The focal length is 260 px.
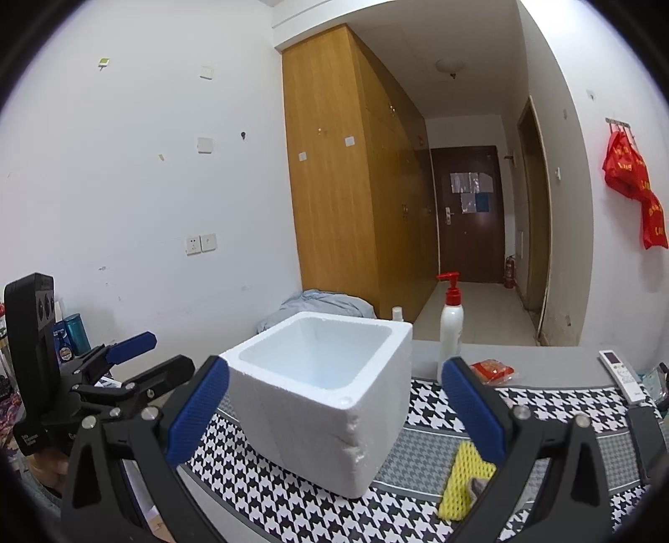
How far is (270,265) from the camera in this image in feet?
5.161

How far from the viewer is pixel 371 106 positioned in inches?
56.46

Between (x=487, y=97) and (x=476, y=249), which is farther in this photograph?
(x=476, y=249)

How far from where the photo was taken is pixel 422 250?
8.629 feet

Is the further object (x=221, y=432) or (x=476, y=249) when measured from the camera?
(x=476, y=249)

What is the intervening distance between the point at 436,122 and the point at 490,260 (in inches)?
88.15

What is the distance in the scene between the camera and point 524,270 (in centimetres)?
240.4

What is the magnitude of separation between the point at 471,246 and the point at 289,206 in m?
2.881

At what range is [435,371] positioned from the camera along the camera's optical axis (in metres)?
0.453

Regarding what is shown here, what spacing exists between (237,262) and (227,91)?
1070 mm

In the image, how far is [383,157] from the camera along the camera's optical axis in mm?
1602

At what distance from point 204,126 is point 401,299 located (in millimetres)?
1832

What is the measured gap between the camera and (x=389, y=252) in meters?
1.707

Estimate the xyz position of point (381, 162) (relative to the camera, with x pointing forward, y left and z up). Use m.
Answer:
(1.559, -0.309, 0.817)

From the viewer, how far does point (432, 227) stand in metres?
3.277

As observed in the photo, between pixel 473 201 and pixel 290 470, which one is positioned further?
pixel 473 201

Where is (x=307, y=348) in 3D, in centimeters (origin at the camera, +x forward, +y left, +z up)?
(38.3, 4.2, -9.8)

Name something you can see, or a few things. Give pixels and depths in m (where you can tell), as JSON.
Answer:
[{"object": "yellow mesh sponge", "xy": [460, 480]}, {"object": "grey table", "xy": [544, 355], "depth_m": 0.402}, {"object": "open white foam box", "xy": [318, 393], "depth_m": 0.197}, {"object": "black-and-white houndstooth cloth", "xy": [439, 401], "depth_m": 0.367}, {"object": "crumpled red packet", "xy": [494, 371], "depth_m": 0.375}, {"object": "white remote control", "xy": [621, 372]}]
